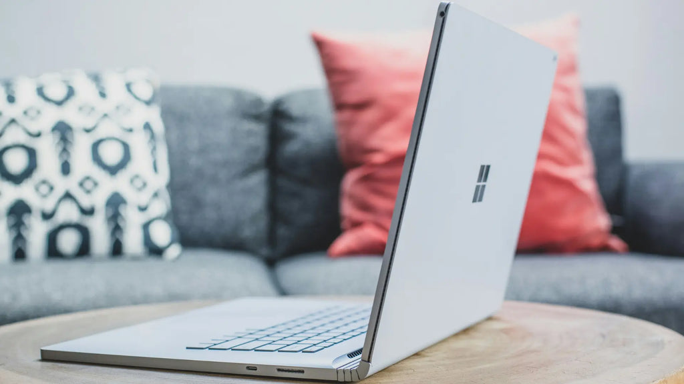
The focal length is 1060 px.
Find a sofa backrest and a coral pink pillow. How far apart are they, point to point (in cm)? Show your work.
Sofa backrest: at (293, 167), depth ~ 168.9 cm
Coral pink pillow: at (387, 131), depth ~ 153.8 cm
Offset in the image plane ~ 15.1 cm
Depth offset = 168.9 - 153.8 = 15.1 cm
Straight-line distance = sqrt(offset in the image plane**2 + depth offset**2) = sqrt(15.1**2 + 15.1**2) = 21.4 cm
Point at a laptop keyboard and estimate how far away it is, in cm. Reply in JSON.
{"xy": [297, 332], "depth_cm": 91.5}
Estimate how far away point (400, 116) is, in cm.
153.4
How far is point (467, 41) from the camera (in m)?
0.843
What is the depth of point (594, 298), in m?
1.297
